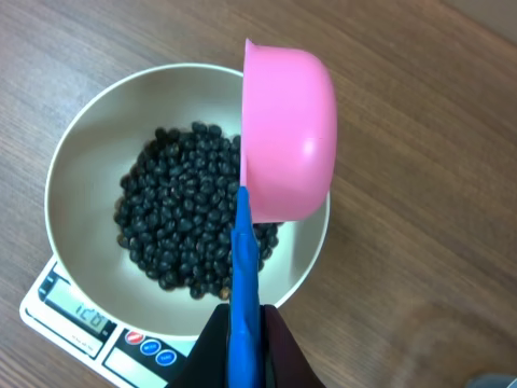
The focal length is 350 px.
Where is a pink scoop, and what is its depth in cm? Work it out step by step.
Pixel: (289, 98)
Edges: (242, 131), (336, 133)
Apparent span = √((336 - 242)² + (133 - 131)²) = 94 px
Real span ≈ 3.6 cm
Distance from the camera = focal length · real span / apparent span = 350 · 3.6 / 94 = 13.4 cm
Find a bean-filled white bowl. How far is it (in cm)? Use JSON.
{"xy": [173, 95], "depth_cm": 24.5}
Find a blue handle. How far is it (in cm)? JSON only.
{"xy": [246, 319], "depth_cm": 7.3}
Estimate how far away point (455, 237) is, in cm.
31.8
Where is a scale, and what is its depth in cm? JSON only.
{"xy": [138, 361], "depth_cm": 26.3}
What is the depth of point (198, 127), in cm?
27.2
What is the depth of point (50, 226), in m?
0.196
